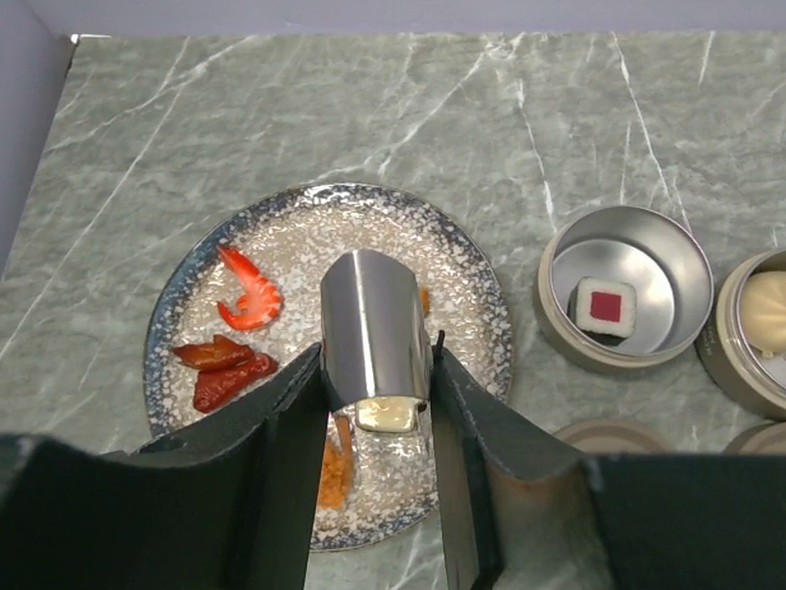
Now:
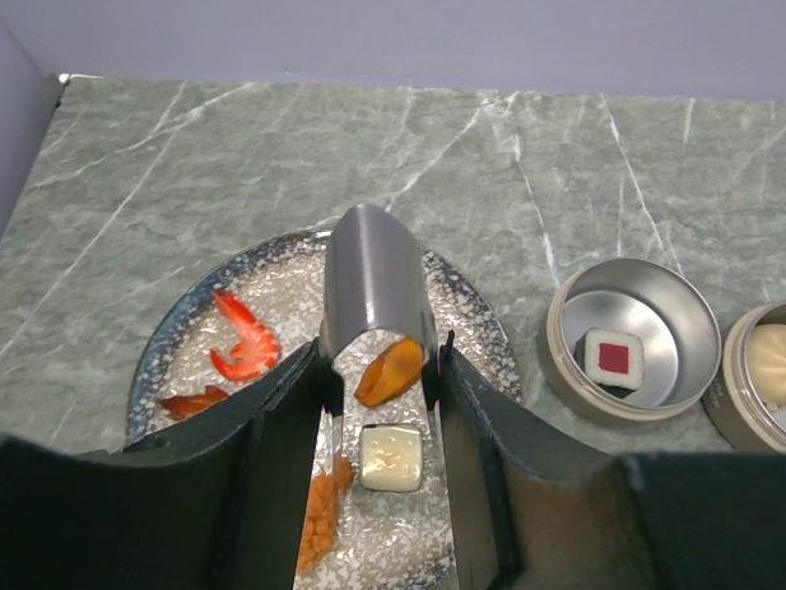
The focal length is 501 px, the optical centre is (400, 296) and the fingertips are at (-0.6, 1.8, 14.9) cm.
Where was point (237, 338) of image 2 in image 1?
[242, 290]
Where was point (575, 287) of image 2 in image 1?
[569, 237]
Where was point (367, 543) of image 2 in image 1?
[364, 478]
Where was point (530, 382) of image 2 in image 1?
[524, 330]
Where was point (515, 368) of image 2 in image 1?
[507, 317]
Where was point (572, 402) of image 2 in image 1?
[564, 350]
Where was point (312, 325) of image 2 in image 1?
[313, 277]
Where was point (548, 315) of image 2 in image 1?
[540, 265]
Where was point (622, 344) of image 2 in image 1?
[615, 293]
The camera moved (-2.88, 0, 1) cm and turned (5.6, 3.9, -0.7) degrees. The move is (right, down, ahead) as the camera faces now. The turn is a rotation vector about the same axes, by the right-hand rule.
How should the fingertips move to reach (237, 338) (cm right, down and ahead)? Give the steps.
Match in image 1: (242, 290)
Lens distortion: small
Corrected for the turn = (242, 290) rotated by (-5.6, -3.9, 0.7) degrees = (203, 337)
Disparity in x = 203 - 237 = -34 px
Pixels from centre = 203 - 400 = -197 px
Depth = (focal length * move right - pixels from centre * move ahead) / disparity = (501 * (-2.88) - (-197) * 1) / (-34) = (-1442.88 - (-197)) / (-34) = -1245.88 / (-34) = 36.6 cm
Right of the camera = (x - centre x) * depth / focal length = (237 - 400) * 36.6 / 501 = -11.9 cm
Down from the camera = (y - centre y) * depth / focal length = (338 - 296) * 36.6 / 501 = 3.1 cm
From the fingertips = (right, down, depth) - fingertips = (-11.9, 3.1, 36.6) - (-0.6, 1.8, 14.9) = (-11.3, 1.3, 21.7) cm
If I closed now, would that point be between the fingertips? no
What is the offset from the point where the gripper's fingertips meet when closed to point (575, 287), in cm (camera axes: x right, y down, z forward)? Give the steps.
Match in image 1: (569, 237)
Lens distortion: small
Corrected for the turn = (569, 237) rotated by (-5.6, -3.9, 0.7) degrees = (531, 289)
Disparity in x = 531 - 575 = -44 px
Pixels from centre = 531 - 400 = 131 px
Depth = (focal length * move right - pixels from centre * move ahead) / disparity = (501 * (-2.88) - 131 * 1) / (-44) = (-1442.88 - 131) / (-44) = -1573.88 / (-44) = 35.8 cm
Right of the camera = (x - centre x) * depth / focal length = (575 - 400) * 35.8 / 501 = 12.5 cm
Down from the camera = (y - centre y) * depth / focal length = (287 - 296) * 35.8 / 501 = -0.6 cm
From the fingertips = (right, down, depth) - fingertips = (12.5, -0.6, 35.8) - (-0.6, 1.8, 14.9) = (13.1, -2.4, 20.9) cm
If I closed now, would that point be between the fingertips? no
